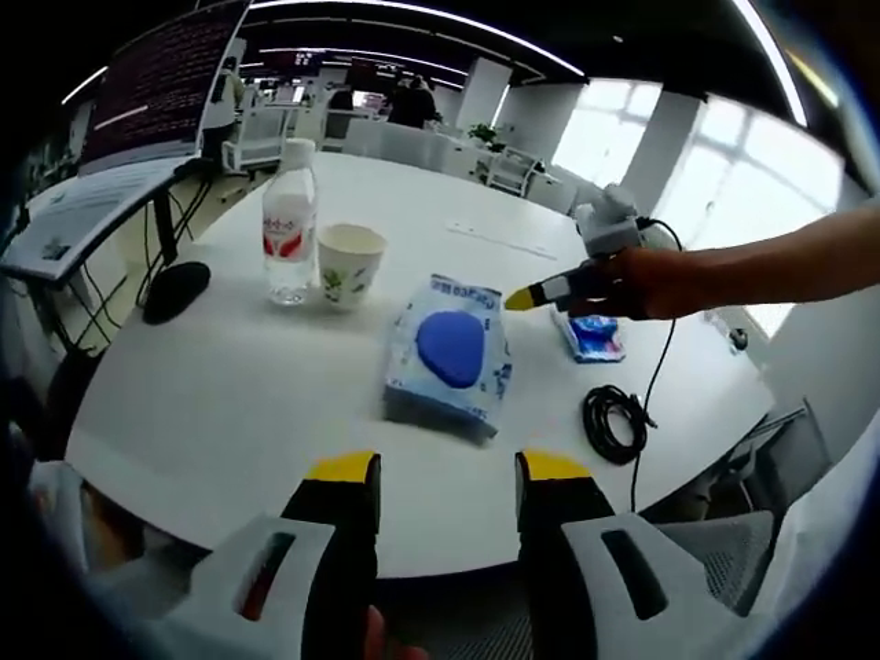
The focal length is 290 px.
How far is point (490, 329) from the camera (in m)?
0.355
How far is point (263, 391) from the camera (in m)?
0.208
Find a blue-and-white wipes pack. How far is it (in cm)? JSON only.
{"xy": [447, 377], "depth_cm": 27.5}
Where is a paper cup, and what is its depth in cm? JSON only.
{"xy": [352, 268], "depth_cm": 26.7}
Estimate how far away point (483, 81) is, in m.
4.292
